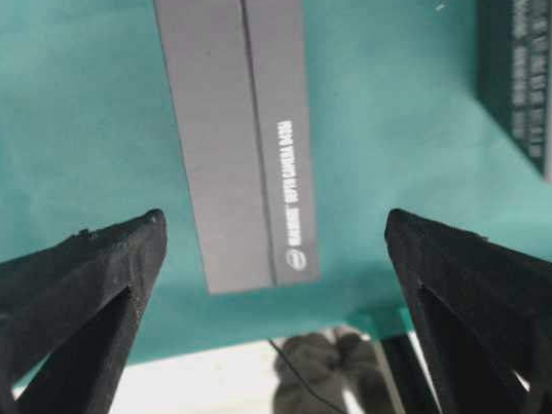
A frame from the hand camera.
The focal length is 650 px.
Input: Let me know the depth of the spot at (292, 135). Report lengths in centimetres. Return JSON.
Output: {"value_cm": 26.3}
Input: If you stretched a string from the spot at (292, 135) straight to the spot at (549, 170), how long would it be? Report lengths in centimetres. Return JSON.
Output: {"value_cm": 11.6}
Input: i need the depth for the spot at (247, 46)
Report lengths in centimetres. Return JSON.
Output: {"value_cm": 24.1}
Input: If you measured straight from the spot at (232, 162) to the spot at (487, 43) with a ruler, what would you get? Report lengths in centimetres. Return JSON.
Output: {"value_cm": 15.1}
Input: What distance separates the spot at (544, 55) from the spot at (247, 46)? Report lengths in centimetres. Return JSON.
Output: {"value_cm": 12.2}
